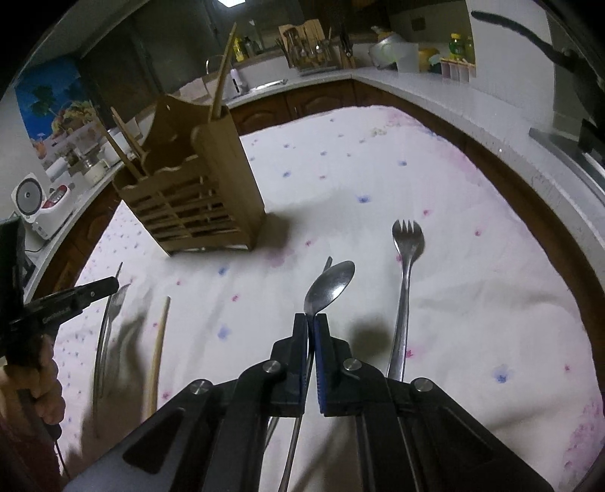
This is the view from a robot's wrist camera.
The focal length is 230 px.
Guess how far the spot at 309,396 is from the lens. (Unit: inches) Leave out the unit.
5.4
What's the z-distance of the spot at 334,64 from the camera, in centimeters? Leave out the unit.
111.9
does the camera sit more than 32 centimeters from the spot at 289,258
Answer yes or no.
No
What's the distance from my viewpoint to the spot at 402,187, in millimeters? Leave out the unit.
251
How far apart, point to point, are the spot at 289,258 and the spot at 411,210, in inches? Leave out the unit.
5.4
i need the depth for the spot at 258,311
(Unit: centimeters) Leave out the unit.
19.2
